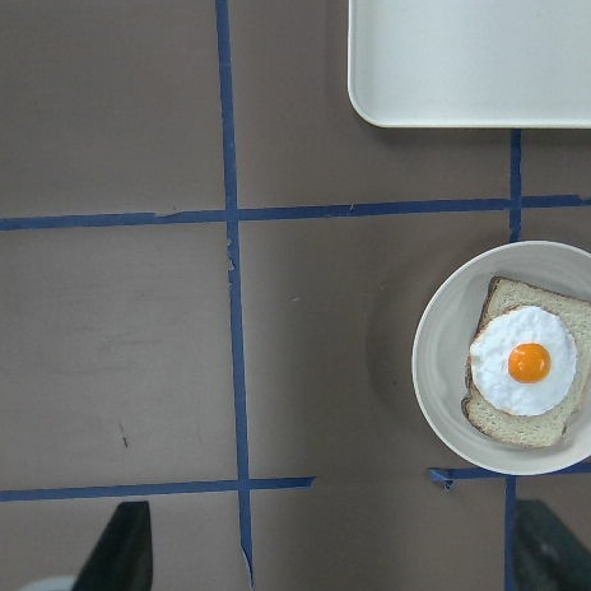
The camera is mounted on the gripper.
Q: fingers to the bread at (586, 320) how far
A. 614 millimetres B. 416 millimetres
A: B. 416 millimetres
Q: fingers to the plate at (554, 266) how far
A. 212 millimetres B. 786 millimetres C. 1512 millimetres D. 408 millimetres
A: D. 408 millimetres
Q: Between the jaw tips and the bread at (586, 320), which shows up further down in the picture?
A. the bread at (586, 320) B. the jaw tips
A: B. the jaw tips
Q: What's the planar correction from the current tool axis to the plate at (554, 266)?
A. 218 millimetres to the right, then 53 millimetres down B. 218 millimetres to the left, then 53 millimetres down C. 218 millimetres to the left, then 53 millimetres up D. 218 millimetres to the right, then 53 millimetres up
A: D. 218 millimetres to the right, then 53 millimetres up
